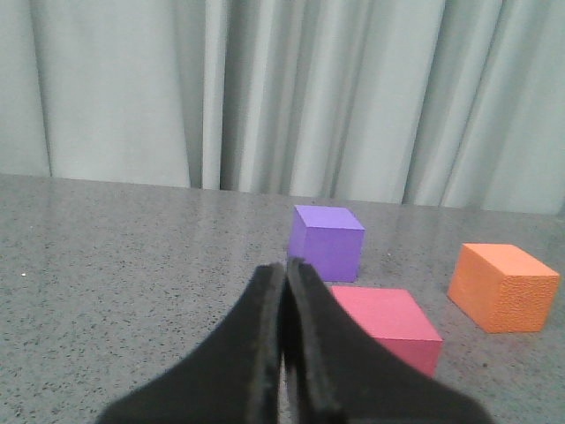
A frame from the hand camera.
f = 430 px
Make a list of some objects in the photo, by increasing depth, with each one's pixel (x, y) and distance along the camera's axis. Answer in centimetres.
1. red block: [392, 317], 28.8 cm
2. orange block: [502, 288], 37.8 cm
3. purple block: [328, 238], 42.8 cm

